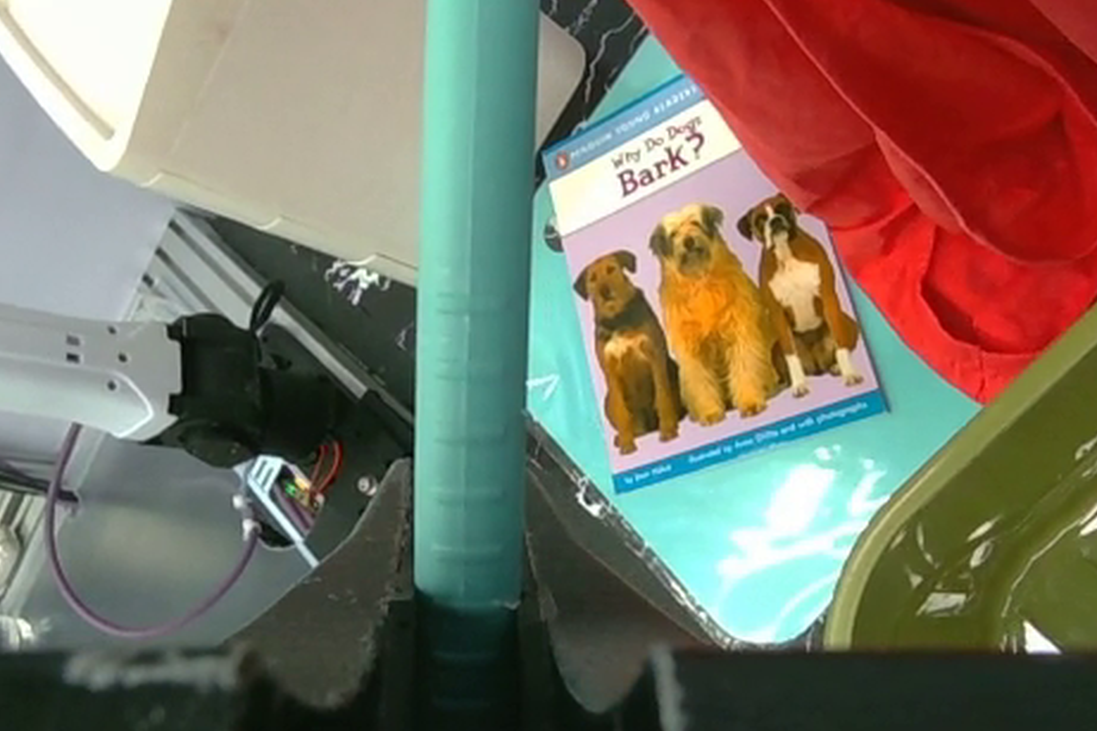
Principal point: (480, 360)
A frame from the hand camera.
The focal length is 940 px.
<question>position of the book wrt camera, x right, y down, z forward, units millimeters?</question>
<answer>(132, -6, 498)</answer>
